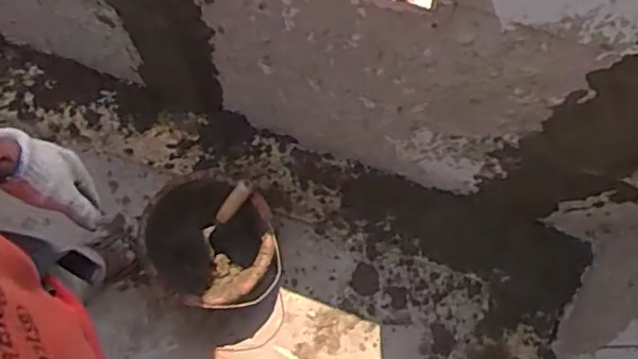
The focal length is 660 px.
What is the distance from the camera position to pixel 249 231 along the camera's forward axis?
1.46 meters

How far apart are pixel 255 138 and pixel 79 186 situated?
823 millimetres

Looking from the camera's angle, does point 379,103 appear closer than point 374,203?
Yes

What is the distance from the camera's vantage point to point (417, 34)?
94.8 cm

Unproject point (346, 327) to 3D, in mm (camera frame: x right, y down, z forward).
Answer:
(61, 335, 1482)

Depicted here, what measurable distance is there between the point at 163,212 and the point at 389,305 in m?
0.55

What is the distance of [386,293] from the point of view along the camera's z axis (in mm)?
1506

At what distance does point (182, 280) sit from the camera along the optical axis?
4.787 feet

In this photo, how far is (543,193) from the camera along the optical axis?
4.391ft

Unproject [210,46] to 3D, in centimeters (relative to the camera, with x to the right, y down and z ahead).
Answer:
(-20.6, -25.2, 124.2)

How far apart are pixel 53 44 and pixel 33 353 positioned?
1.27 meters

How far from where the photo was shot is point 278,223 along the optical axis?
4.986ft

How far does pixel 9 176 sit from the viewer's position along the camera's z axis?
65.4 centimetres

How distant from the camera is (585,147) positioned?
42.13 inches

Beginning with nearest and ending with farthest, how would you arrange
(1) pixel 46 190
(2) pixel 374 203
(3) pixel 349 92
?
(1) pixel 46 190, (3) pixel 349 92, (2) pixel 374 203

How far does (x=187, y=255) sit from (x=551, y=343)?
0.83m

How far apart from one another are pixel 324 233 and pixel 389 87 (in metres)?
0.48

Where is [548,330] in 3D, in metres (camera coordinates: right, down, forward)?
(0.508, 0.336, 1.458)

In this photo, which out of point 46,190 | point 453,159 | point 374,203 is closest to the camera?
point 46,190

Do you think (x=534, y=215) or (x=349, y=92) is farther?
(x=534, y=215)

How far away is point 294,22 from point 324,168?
0.54 meters

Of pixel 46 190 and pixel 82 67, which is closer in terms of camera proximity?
pixel 46 190

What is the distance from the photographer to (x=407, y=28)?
37.24 inches
